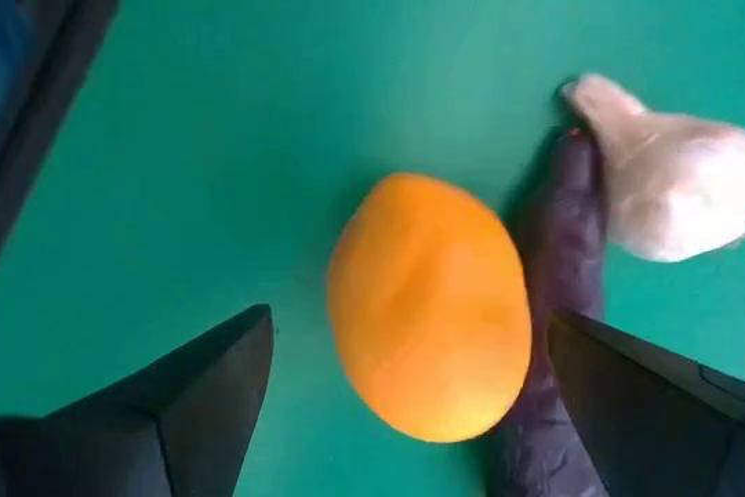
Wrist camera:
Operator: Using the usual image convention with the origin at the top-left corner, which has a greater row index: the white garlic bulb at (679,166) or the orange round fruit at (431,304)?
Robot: the orange round fruit
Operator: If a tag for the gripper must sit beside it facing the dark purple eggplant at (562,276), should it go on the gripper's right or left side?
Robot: right
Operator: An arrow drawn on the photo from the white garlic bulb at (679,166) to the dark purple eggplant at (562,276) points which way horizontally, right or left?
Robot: left
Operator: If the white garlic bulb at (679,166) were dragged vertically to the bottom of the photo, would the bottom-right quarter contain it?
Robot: yes
